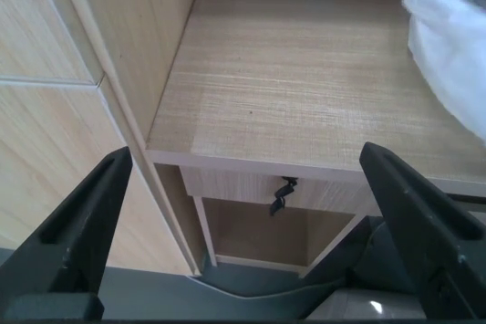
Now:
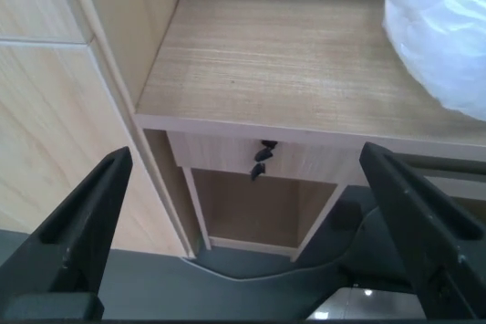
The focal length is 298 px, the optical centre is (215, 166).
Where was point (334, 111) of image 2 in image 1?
[362, 147]
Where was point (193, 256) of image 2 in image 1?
[199, 274]
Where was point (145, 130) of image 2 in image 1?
[156, 164]
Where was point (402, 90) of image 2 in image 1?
[434, 122]
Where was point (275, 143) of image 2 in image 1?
[297, 179]
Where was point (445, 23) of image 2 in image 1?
out of view
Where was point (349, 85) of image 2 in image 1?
[376, 116]
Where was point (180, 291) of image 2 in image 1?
[185, 310]
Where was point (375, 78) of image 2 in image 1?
[403, 109]
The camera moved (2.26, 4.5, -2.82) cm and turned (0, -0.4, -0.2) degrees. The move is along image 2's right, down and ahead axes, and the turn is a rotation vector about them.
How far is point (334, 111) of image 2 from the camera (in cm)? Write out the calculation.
Same point in image 1: (362, 147)
Lens distortion: small
Without the rotation = (362, 147) rotated by (0, 0.4, 0.2) degrees = (365, 147)
Parallax in y = 147 - 111 = 36 px
Pixels from centre = 147 - 166 = -19 px
Depth = (focal length × move down - pixels from centre × move ahead) / parallax = (298 × 4.5 - (-19) × (-2.82)) / 36 = (1341 - 53.58) / 36 = 1287.42 / 36 = 35.8 cm
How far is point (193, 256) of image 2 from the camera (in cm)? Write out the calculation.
Same point in image 1: (199, 274)
Lens distortion: small
Without the rotation = (199, 274) rotated by (0, 0.4, 0.2) degrees = (201, 274)
Parallax in y = 274 - 256 = 18 px
Pixels from centre = 274 - 166 = 108 px
Depth = (focal length × move down - pixels from centre × move ahead) / parallax = (298 × 4.5 - 108 × (-2.82)) / 18 = (1341 - (-304.56)) / 18 = 1645.56 / 18 = 91.4 cm
